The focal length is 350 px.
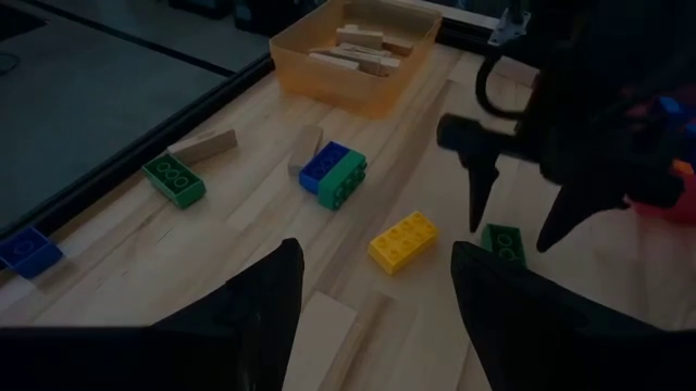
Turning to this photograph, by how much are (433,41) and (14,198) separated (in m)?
1.694

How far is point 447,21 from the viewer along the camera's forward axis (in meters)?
0.673

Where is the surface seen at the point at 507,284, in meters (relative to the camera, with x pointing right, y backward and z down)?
(0.035, -0.077, 0.019)

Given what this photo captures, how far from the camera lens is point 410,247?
324mm

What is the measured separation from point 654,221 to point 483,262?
1.404 feet

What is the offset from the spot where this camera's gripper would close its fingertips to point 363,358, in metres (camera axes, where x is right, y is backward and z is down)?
(0.000, -0.167, 0.108)

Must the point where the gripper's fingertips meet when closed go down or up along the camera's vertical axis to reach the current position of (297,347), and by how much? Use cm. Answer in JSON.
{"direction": "down", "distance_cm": 9.9}

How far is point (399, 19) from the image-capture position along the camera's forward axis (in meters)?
0.629

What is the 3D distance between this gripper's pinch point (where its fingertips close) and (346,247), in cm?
23.7

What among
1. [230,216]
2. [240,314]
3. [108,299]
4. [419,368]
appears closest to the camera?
[240,314]

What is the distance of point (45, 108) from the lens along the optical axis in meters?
1.768

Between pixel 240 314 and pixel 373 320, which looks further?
pixel 373 320

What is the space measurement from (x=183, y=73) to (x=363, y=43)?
6.063 ft

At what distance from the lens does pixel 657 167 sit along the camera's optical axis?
21.6cm

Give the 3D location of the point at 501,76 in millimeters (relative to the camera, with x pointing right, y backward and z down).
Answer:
(252, -582, -203)

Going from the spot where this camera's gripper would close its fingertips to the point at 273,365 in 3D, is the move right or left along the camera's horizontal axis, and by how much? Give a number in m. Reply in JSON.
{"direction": "left", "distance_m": 0.027}

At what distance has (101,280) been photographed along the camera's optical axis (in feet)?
1.006

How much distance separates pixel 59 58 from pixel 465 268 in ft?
9.174

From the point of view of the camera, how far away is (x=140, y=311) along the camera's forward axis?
11.44 inches

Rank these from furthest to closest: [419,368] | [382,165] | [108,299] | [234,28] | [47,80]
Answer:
[234,28], [47,80], [382,165], [108,299], [419,368]

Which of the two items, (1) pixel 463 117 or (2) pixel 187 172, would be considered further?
(2) pixel 187 172

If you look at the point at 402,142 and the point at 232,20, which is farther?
the point at 232,20

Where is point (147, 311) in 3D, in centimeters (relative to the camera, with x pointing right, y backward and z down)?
(-16.9, -29.1, 9.4)

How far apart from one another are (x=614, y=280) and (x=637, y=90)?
22.0 cm

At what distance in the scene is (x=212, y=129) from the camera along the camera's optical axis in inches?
16.21

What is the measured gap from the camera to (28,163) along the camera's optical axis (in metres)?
1.509

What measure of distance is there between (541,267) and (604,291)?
0.191 ft
